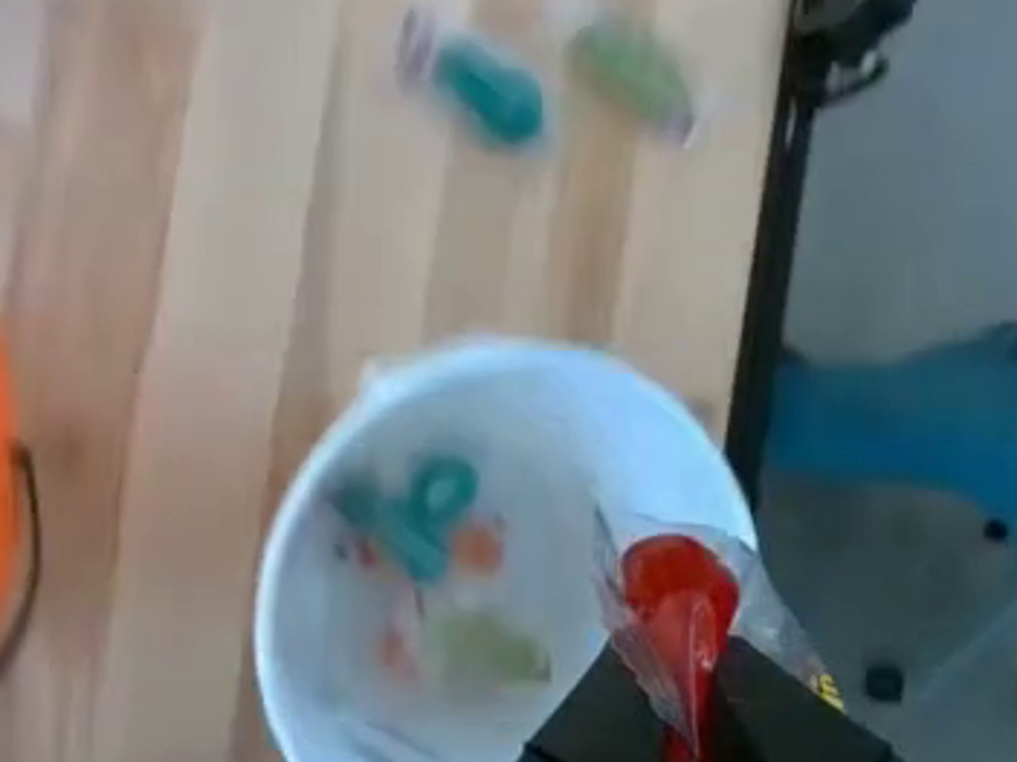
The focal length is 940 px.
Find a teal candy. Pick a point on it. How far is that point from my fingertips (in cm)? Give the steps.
Where the fingertips would meet: pixel (683, 674), depth ≈ 11.0 cm
Teal candy: pixel (494, 91), depth ≈ 35.0 cm
Forward = object depth − fingertip depth = 35.0 − 11.0 = 24.0 cm
Right of the fingertips ≈ -4.8 cm
Down from the fingertips ≈ -17.6 cm
Total distance = √(forward² + right² + down²) = √(24.0² + (-4.8)² + (-17.6)²) = 30.1 cm
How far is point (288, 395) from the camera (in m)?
0.33
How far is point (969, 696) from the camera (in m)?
1.59
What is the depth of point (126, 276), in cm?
30.9
